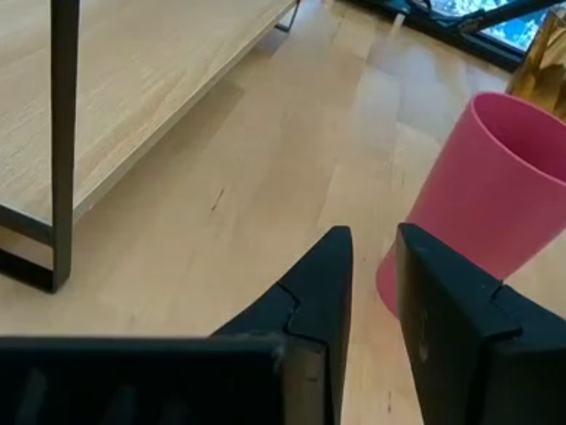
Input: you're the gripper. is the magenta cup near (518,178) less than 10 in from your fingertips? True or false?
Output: true
